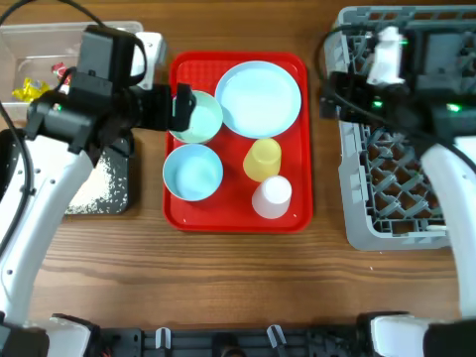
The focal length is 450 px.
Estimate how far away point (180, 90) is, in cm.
63.3
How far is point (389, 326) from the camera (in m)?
0.633
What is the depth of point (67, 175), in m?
0.448
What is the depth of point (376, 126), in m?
0.657
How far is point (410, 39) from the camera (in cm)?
53.5
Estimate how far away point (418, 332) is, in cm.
54.1
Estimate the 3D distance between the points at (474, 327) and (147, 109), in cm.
44.2
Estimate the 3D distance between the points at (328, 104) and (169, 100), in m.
0.232
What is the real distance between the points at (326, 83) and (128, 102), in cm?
30.4
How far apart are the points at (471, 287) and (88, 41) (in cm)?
46.0
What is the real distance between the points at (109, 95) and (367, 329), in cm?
51.9
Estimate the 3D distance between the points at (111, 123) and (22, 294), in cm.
19.5
